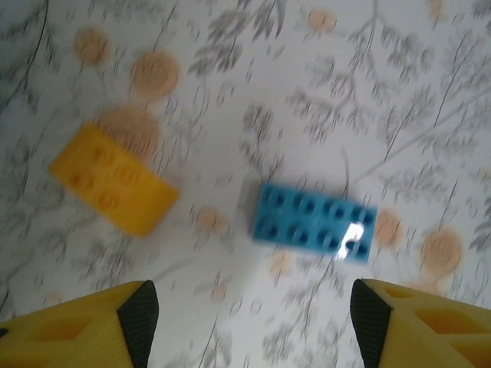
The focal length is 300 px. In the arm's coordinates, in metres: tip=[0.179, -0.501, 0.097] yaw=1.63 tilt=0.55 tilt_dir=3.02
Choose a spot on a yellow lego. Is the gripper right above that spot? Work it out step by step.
Yellow lego: at (115, 180)
Where the gripper would land: (237, 257)
Gap right in the picture ≈ -0.062 m
Gap up in the picture ≈ 0.042 m
Picture right, in the arm's axes = (cos(yaw), sin(yaw)) = (cos(1.63), sin(1.63)) = (-0.059, 0.998)
Picture up, in the arm's axes = (-sin(yaw), cos(yaw)) = (-0.998, -0.059)
Move = gap right × picture right + gap up × picture up = -0.062 × (-0.059, 0.998) + 0.042 × (-0.998, -0.059) = (-0.038, -0.064) m
Goal = tip + move = (0.179, -0.501) + (-0.038, -0.064) = (0.141, -0.565) m
Distance to move = √((-0.038)² + (-0.064)²) = 0.074 m
Lined up (within 0.02 m)? 0.074 ≥ 0.02, so no
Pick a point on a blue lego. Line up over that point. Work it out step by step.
Blue lego: at (314, 222)
Where the gripper would land: (237, 257)
Gap right in the picture ≈ 0.039 m
Gap up in the picture ≈ 0.020 m
Picture right, in the arm's axes = (cos(yaw), sin(yaw)) = (cos(1.63), sin(1.63)) = (-0.059, 0.998)
Picture up, in the arm's axes = (-sin(yaw), cos(yaw)) = (-0.998, -0.059)
Move = gap right × picture right + gap up × picture up = 0.039 × (-0.059, 0.998) + 0.020 × (-0.998, -0.059) = (-0.022, 0.038) m
Goal = tip + move = (0.179, -0.501) + (-0.022, 0.038) = (0.157, -0.463) m
Distance to move = √((-0.022)² + 0.038²) = 0.044 m
Lined up before moving (within 0.02 m)? 0.044 ≥ 0.02, so no
